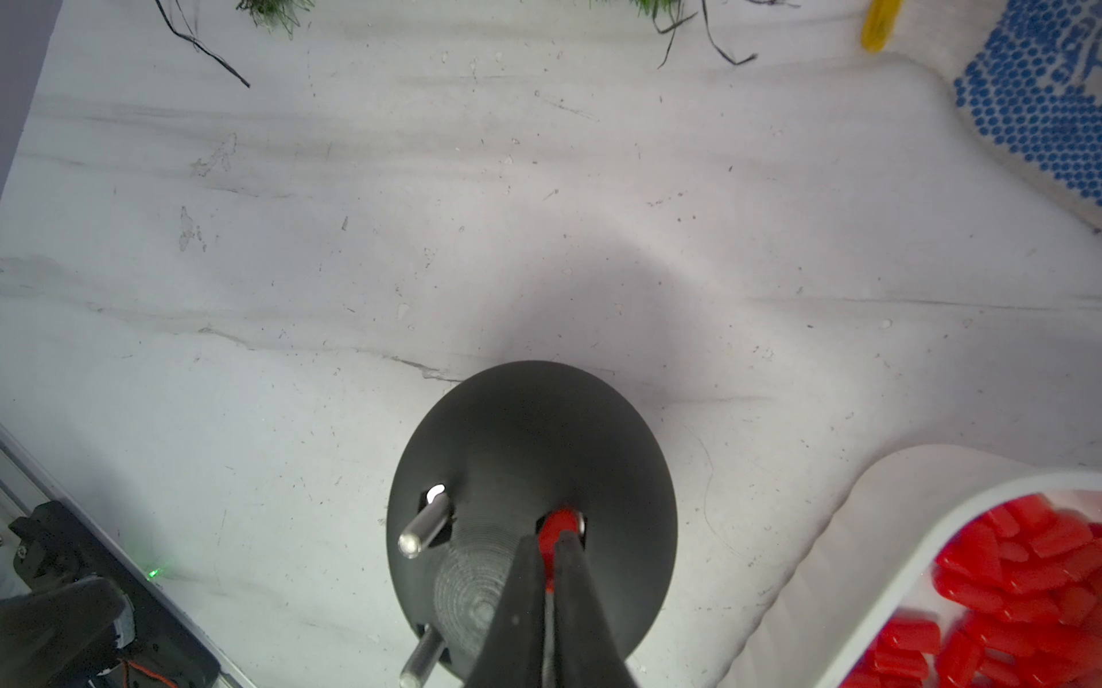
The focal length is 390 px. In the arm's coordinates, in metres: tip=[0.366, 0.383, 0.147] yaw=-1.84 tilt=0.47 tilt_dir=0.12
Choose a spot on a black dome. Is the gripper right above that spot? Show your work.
Black dome: pixel (536, 428)
Spot straight below the gripper: (559, 516)
Gap right in the picture ~ -0.010 m
Gap up in the picture ~ 0.021 m
Picture right, in the arm's axes = (cos(yaw), sin(yaw)) = (cos(-1.84), sin(-1.84)) = (-0.266, -0.964)
Picture up, in the arm's axes = (-sin(yaw), cos(yaw)) = (0.964, -0.266)
Move = gap right * picture right + gap up * picture up = -0.010 * (-0.266, -0.964) + 0.021 * (0.964, -0.266) = (0.023, 0.004) m
New position = tip + move = (0.366, 0.383) + (0.023, 0.004) = (0.389, 0.387) m
Distance to move = sqrt(0.023**2 + 0.004**2) = 0.023 m
Lined up (within 0.02 m)? 0.023 >= 0.02, so no
